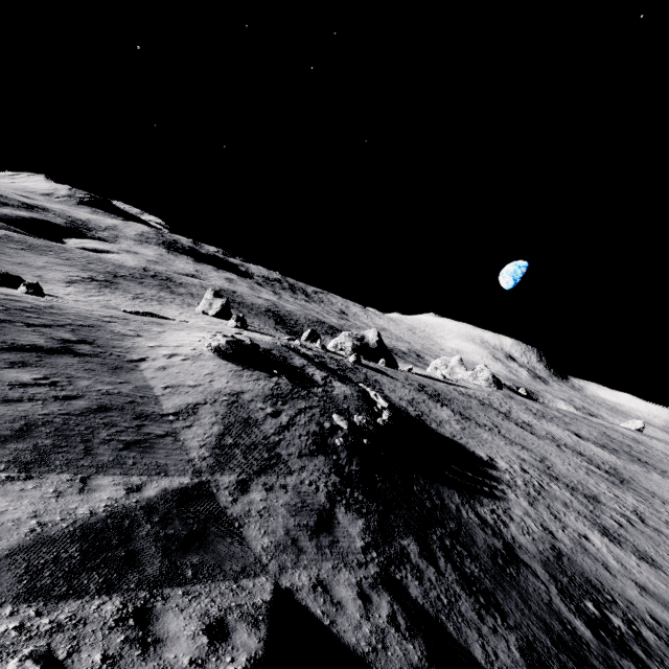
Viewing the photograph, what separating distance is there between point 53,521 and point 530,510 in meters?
23.1

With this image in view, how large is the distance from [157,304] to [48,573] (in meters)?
55.2

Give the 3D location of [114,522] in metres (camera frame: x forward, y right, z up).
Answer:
(6.27, -4.13, -3.52)

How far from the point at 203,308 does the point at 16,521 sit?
184ft

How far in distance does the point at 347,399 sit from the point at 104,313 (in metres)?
17.9

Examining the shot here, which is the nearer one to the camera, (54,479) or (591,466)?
(54,479)

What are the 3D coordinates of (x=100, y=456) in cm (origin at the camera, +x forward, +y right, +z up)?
(860, -601, -313)

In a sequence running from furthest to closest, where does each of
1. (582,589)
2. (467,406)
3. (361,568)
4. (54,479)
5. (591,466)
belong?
(467,406) > (591,466) > (582,589) > (361,568) > (54,479)

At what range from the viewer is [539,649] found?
900 centimetres

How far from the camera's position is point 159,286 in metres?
70.8

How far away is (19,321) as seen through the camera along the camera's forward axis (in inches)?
574

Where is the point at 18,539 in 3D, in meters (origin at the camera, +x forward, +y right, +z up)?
(4.89, -4.62, -3.00)

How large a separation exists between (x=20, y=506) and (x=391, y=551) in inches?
377

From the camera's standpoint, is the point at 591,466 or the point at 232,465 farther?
the point at 591,466

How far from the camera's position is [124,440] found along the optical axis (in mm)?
9695

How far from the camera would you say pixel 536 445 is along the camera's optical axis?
38.6 meters

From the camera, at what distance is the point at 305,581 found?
754 centimetres

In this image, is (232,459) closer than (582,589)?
Yes

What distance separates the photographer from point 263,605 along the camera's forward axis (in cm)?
589

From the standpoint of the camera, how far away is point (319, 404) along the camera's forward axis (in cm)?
1953

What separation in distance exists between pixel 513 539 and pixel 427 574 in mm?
8202

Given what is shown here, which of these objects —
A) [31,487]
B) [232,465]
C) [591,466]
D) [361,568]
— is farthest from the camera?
[591,466]

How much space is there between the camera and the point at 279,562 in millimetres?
7773
